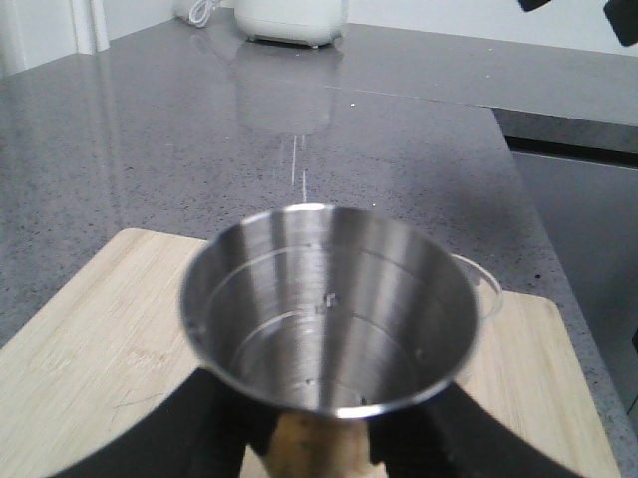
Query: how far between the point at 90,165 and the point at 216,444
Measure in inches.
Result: Approx. 16.2 in.
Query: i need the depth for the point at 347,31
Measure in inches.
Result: Approx. 44.1 in.
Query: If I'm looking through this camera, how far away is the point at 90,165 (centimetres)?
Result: Approx. 43.9 cm.
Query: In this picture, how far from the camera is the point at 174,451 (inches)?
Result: Approx. 2.6 in.
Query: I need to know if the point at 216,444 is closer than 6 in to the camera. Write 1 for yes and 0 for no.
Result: 1
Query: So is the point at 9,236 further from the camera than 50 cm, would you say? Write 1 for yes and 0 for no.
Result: 0
